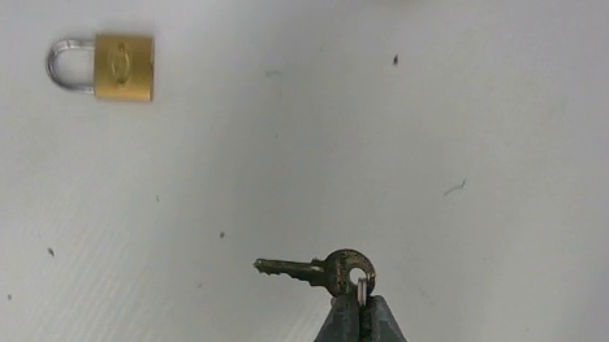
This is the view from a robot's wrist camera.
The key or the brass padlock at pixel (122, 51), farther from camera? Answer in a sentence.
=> Of the key and the brass padlock at pixel (122, 51), the more distant from the viewpoint is the brass padlock.
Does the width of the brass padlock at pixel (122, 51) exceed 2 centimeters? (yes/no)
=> Yes.
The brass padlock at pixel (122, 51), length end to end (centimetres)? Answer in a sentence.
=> Measured along its longest side, the brass padlock at pixel (122, 51) is about 6.2 centimeters.
